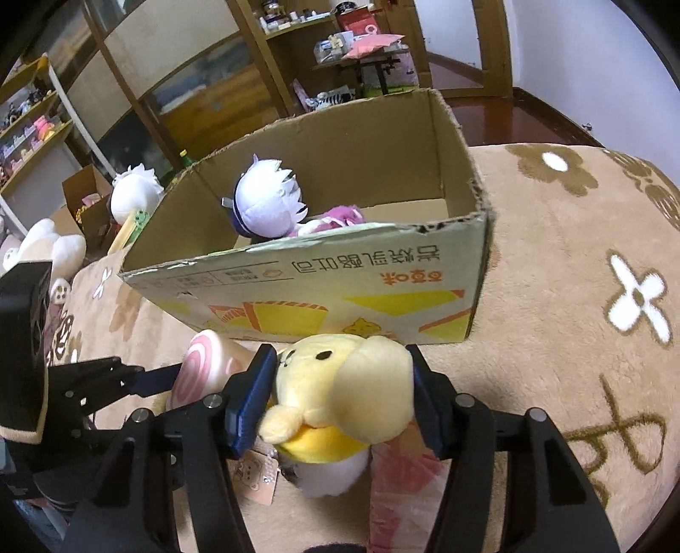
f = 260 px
Question: How far is pixel 148,245 from me, looking through this camera?
Options: 35.2 centimeters | 18.2 centimeters | 68.0 centimeters
Answer: 18.2 centimeters

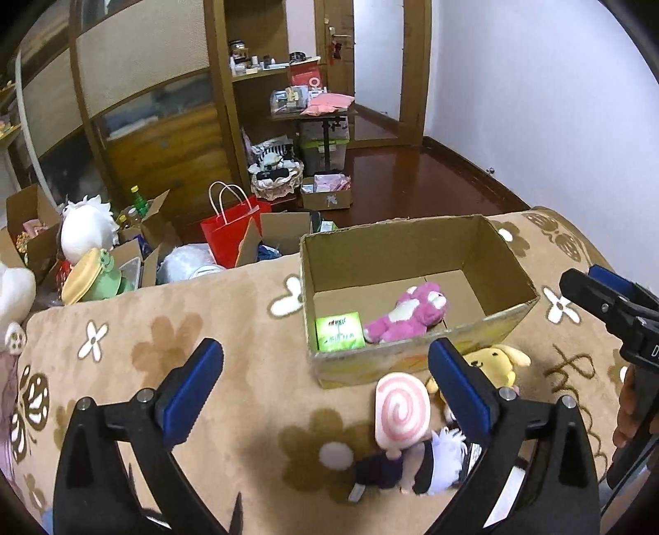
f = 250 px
Question: How far is pixel 526,191 from me, looking through this camera?
Options: 626.3 centimeters | 355.4 centimeters | 114.5 centimeters | 201.7 centimeters
Answer: 114.5 centimeters

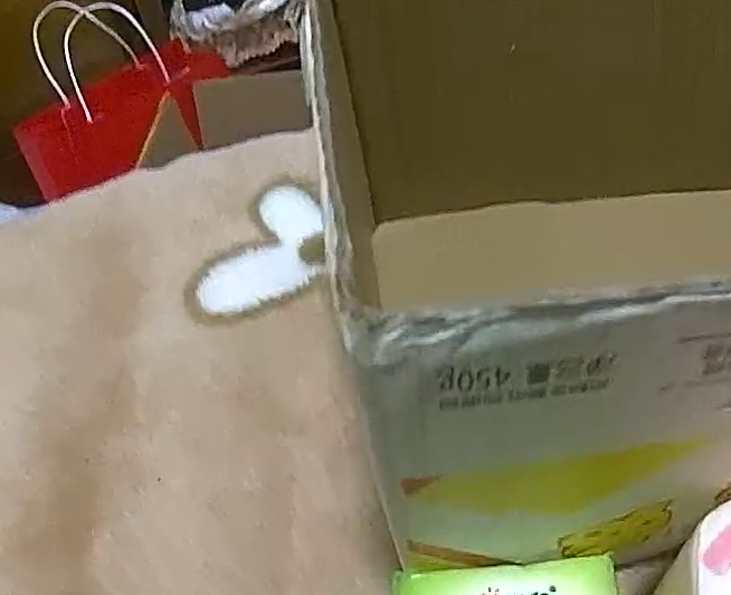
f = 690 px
Question: How far is pixel 217,200 from me, looking through this camera?
Options: 28.9 centimeters | 238.5 centimeters | 118.0 centimeters | 58.4 centimeters
Answer: 28.9 centimeters

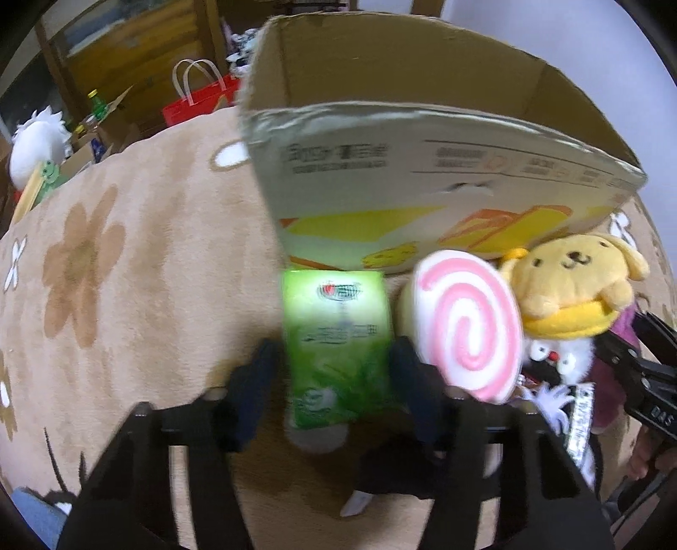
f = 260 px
Question: How far is pixel 501,217 from me, looking through this camera?
Options: 19.9 centimeters | 39.0 centimeters | 10.1 centimeters | 76.5 centimeters
Answer: 10.1 centimeters

